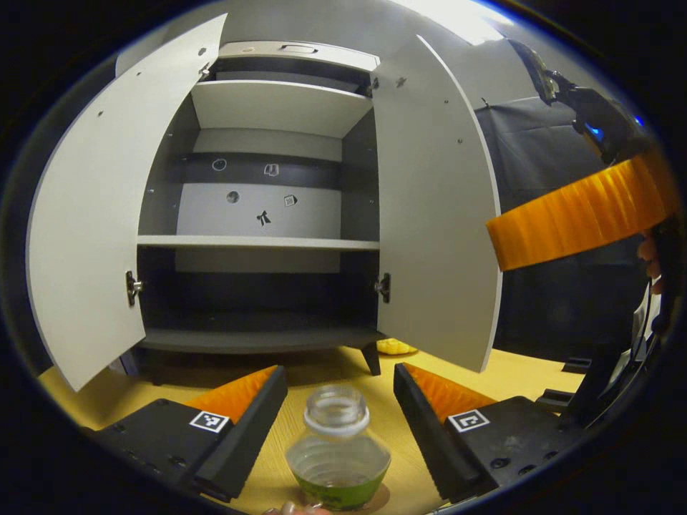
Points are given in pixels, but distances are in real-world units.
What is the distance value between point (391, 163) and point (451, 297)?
308 mm

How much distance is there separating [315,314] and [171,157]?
0.609 meters

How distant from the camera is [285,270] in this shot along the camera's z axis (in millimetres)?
636

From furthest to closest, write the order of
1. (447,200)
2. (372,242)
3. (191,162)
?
(191,162) > (372,242) > (447,200)

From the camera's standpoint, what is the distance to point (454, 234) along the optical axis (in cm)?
28.6

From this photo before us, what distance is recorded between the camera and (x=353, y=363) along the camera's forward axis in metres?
0.554

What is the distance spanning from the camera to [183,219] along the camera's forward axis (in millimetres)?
545

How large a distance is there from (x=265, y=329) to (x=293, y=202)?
0.421m

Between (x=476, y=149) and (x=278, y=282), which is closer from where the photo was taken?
(x=476, y=149)

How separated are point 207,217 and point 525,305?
1.286 meters

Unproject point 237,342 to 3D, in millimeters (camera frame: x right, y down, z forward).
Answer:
(-198, 181, 368)

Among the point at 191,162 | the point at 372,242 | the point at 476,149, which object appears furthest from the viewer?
the point at 191,162

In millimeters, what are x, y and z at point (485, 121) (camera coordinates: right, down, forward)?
(789, -854, 869)

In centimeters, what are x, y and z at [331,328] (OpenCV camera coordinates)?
(-2.6, 18.2, 49.3)

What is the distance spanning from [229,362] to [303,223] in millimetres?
500

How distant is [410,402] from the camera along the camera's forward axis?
9.8 centimetres

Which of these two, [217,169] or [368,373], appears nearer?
[368,373]

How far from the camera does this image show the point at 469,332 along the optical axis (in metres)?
0.255

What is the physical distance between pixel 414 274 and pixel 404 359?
356 millimetres

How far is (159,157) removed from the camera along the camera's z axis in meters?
0.324

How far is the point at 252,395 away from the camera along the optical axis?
95 mm

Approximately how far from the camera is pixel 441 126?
11.07 inches
